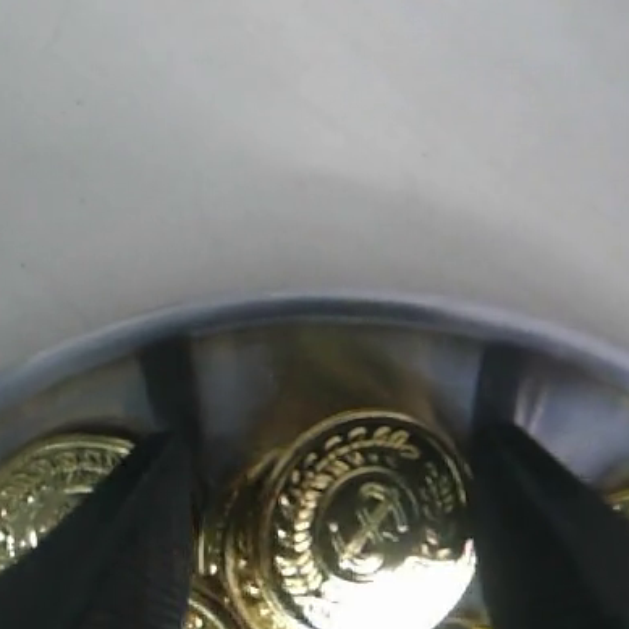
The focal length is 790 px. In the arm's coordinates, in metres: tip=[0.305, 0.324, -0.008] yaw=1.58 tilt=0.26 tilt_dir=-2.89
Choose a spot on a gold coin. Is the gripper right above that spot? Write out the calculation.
Gold coin: pixel (354, 531)
Spot straight below the gripper: (329, 490)
Gap right in the picture ≈ 0.004 m
Gap up in the picture ≈ -0.003 m
Picture right, in the arm's axes = (cos(yaw), sin(yaw)) = (cos(1.58), sin(1.58)) = (-0.009, 1.000)
Picture up, in the arm's axes = (-sin(yaw), cos(yaw)) = (-1.000, -0.009)
Move = gap right * picture right + gap up * picture up = 0.004 * (-0.009, 1.000) + (-0.003) * (-1.000, -0.009) = (0.003, 0.004) m
New position = tip + move = (0.305, 0.324) + (0.003, 0.004) = (0.308, 0.328) m
Distance to move = sqrt(0.003^2 + 0.004^2) = 0.005 m
Lined up (within 0.02 m)? 0.005 < 0.02, so yes
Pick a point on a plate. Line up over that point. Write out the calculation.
Plate: pixel (291, 309)
Spot straight below the gripper: (329, 490)
Gap right in the picture ≈ -0.006 m
Gap up in the picture ≈ 0.026 m
Picture right, in the arm's axes = (cos(yaw), sin(yaw)) = (cos(1.58), sin(1.58)) = (-0.009, 1.000)
Picture up, in the arm's axes = (-sin(yaw), cos(yaw)) = (-1.000, -0.009)
Move = gap right * picture right + gap up * picture up = -0.006 * (-0.009, 1.000) + 0.026 * (-1.000, -0.009) = (-0.026, -0.006) m
New position = tip + move = (0.305, 0.324) + (-0.026, -0.006) = (0.279, 0.318) m
Distance to move = sqrt((-0.026)^2 + (-0.006)^2) = 0.027 m
Lined up to begin with (within 0.02 m)? 0.027 >= 0.02, so no
